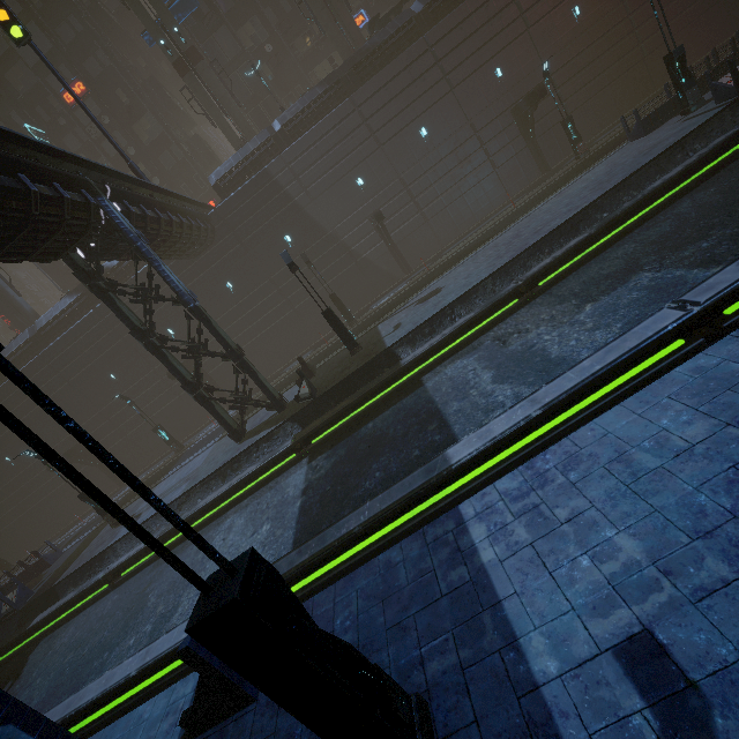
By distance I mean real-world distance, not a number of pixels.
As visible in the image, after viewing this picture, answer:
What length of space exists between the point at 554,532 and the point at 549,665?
1336 millimetres

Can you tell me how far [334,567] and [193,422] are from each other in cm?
2756

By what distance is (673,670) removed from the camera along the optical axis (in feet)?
9.14

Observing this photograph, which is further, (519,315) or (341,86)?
(341,86)

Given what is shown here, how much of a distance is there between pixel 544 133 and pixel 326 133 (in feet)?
50.8

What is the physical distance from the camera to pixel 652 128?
1695cm

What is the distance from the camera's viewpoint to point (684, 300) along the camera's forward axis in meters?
6.69

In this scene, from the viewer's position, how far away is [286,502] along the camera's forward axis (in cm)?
1180

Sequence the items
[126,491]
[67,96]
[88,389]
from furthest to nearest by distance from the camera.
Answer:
[67,96], [88,389], [126,491]

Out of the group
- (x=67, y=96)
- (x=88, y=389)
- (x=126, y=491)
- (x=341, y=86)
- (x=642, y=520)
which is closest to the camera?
(x=642, y=520)

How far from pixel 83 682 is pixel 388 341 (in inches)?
570

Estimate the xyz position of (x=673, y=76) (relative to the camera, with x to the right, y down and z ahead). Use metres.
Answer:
(12.40, -11.93, 15.06)

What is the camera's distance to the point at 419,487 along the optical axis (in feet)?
23.1

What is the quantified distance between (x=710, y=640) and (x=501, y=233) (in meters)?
19.2

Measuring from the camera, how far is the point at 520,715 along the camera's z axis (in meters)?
3.13

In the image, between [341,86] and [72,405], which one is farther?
[72,405]

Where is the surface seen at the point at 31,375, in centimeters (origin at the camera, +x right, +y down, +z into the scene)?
(-2665, 50, 2916)

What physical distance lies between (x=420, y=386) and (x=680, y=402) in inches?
330

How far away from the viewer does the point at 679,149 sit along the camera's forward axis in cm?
1345

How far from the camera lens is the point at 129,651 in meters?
10.3

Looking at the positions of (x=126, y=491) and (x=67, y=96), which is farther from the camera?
(x=67, y=96)

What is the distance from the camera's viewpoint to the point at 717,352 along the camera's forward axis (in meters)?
4.87

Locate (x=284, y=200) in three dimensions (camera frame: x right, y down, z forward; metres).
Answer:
(-6.08, -12.12, 26.47)
